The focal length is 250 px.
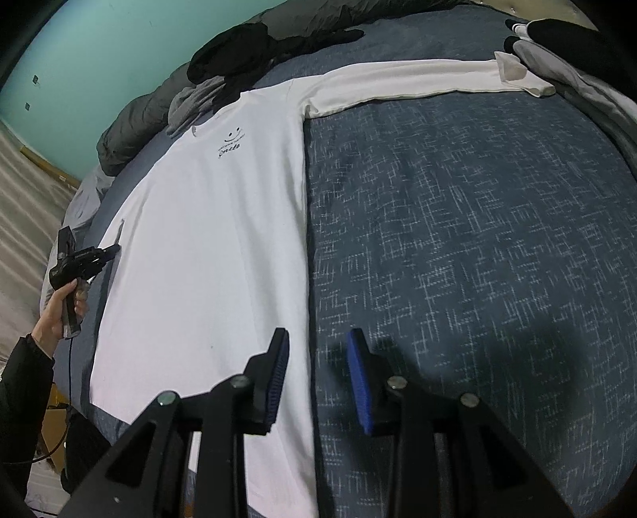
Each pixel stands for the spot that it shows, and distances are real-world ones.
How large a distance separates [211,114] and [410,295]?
729 mm

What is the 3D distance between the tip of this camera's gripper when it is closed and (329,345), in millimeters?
30

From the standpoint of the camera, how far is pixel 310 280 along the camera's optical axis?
188 mm

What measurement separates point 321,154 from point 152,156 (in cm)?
78.5

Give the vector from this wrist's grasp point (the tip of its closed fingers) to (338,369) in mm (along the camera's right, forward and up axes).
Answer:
(11, 18, -23)

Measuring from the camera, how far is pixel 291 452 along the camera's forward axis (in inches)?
4.90

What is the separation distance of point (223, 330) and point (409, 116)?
0.295 metres

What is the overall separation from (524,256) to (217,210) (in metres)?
0.311

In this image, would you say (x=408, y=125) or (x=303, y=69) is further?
(x=303, y=69)

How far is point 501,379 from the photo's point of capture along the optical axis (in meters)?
0.095

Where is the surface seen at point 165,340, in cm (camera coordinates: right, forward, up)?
(-17.1, 22.8, -7.2)

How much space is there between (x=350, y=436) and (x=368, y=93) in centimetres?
37.0

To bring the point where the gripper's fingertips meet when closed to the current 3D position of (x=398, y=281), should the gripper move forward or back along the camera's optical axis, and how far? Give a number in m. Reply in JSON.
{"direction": "forward", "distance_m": 0.024}

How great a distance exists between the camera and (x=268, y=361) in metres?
0.092

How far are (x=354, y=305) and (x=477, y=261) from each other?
87 mm

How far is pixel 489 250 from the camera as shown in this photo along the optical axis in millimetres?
131

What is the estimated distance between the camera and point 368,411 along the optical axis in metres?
0.069

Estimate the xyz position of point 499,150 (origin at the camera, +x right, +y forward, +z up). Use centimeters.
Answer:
(16.3, 15.5, 11.2)

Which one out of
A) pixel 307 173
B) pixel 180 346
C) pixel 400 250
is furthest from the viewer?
pixel 307 173

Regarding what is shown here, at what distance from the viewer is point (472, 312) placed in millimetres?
121

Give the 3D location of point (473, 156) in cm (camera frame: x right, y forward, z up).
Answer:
(13.7, 16.7, 10.5)

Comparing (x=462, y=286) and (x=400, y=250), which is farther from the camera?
(x=400, y=250)

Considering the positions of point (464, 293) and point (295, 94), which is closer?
point (464, 293)

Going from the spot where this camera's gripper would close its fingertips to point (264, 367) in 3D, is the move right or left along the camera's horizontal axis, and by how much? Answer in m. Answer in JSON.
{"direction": "left", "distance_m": 0.022}

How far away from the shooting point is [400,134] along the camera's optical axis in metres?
0.218

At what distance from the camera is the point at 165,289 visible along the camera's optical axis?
10.40 inches

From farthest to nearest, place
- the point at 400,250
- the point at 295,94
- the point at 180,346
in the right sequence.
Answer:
the point at 295,94
the point at 180,346
the point at 400,250
